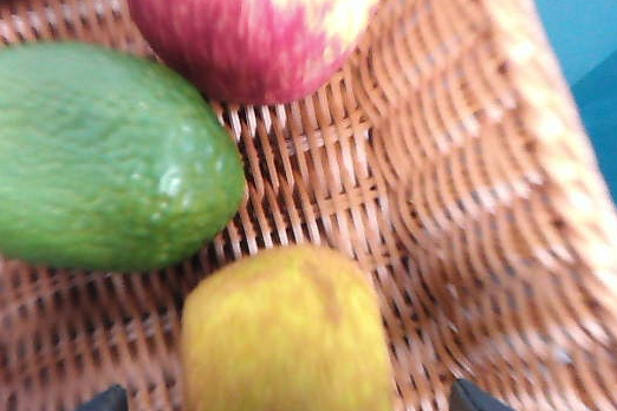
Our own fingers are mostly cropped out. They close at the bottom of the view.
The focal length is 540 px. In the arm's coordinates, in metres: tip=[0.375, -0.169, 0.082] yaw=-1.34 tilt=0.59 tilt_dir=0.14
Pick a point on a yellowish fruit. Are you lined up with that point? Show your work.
Yellowish fruit: at (288, 392)
Spot straight below the gripper: (296, 397)
Gap right in the picture ≈ -0.002 m
Gap up in the picture ≈ 0.001 m
Picture right, in the arm's axes = (cos(yaw), sin(yaw)) = (cos(-1.34), sin(-1.34)) = (0.229, -0.973)
Picture up, in the arm's axes = (-sin(yaw), cos(yaw)) = (0.973, 0.229)
Move = gap right × picture right + gap up × picture up = -0.002 × (0.229, -0.973) + 0.001 × (0.973, 0.229) = (0.001, 0.002) m
Goal = tip + move = (0.375, -0.169) + (0.001, 0.002) = (0.376, -0.167) m
Distance to move = √(0.001² + 0.002²) = 0.002 m
Lined up (within 0.02 m)? 0.002 < 0.02, so yes
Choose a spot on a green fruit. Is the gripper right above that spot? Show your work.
Green fruit: at (76, 156)
Spot straight below the gripper: (296, 397)
Gap right in the picture ≈ -0.051 m
Gap up in the picture ≈ 0.054 m
Picture right, in the arm's axes = (cos(yaw), sin(yaw)) = (cos(-1.34), sin(-1.34)) = (0.229, -0.973)
Picture up, in the arm's axes = (-sin(yaw), cos(yaw)) = (0.973, 0.229)
Move = gap right × picture right + gap up × picture up = -0.051 × (0.229, -0.973) + 0.054 × (0.973, 0.229) = (0.041, 0.062) m
Goal = tip + move = (0.375, -0.169) + (0.041, 0.062) = (0.416, -0.107) m
Distance to move = √(0.041² + 0.062²) = 0.074 m
Lined up (within 0.02 m)? 0.074 ≥ 0.02, so no
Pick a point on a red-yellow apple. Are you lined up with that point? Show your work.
Red-yellow apple: at (248, 33)
Spot straight below the gripper: (296, 397)
Gap right in the picture ≈ -0.012 m
Gap up in the picture ≈ 0.084 m
Picture right, in the arm's axes = (cos(yaw), sin(yaw)) = (cos(-1.34), sin(-1.34)) = (0.229, -0.973)
Picture up, in the arm's axes = (-sin(yaw), cos(yaw)) = (0.973, 0.229)
Move = gap right × picture right + gap up × picture up = -0.012 × (0.229, -0.973) + 0.084 × (0.973, 0.229) = (0.079, 0.031) m
Goal = tip + move = (0.375, -0.169) + (0.079, 0.031) = (0.454, -0.138) m
Distance to move = √(0.079² + 0.031²) = 0.085 m
Lined up (within 0.02 m)? 0.085 ≥ 0.02, so no
